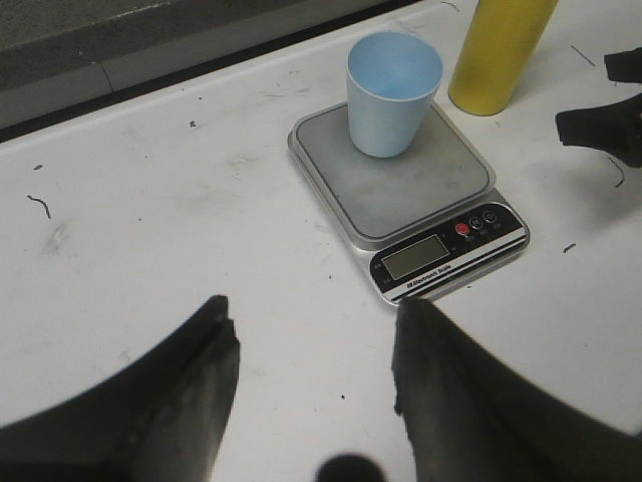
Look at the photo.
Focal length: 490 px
Which sits closer to the frame's right border: the bottle located at (507, 27) or the cup?
Answer: the bottle
After turning the printed photo 360 degrees, which side of the bottle located at (507, 27) is the cup on, left or right?
Answer: left
Where should a text box go to avoid covering the scale located at (424, 220), left or right?
Answer: left
